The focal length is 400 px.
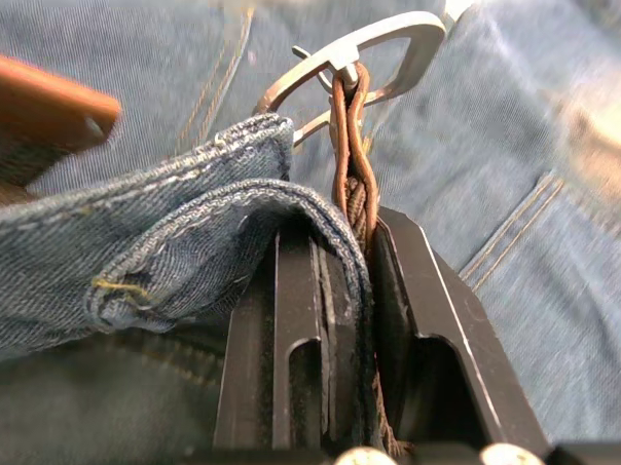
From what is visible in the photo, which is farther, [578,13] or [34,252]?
[578,13]

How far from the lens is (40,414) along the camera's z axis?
111 millimetres

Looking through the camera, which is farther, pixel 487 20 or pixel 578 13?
pixel 578 13

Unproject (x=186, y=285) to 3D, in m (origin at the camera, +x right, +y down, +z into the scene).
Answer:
(-0.023, 0.010, 0.075)

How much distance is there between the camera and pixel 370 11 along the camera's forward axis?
243 millimetres

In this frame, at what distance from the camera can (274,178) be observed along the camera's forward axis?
80 millimetres

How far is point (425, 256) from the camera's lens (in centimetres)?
6.9

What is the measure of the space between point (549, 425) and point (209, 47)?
0.239m

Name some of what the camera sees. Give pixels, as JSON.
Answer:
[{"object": "silver buckle", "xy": [360, 52]}]

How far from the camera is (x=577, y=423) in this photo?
0.160 metres

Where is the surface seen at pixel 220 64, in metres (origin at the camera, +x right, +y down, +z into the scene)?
(-0.048, -0.090, 0.213)

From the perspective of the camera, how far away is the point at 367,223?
7.8cm

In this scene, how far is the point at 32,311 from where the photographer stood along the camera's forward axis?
7.4 centimetres

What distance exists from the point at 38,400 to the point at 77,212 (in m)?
0.083

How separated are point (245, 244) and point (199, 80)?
157mm

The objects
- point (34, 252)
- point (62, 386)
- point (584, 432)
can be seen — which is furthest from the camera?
point (584, 432)

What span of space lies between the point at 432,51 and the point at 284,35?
0.155 metres

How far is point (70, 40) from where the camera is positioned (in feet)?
0.640
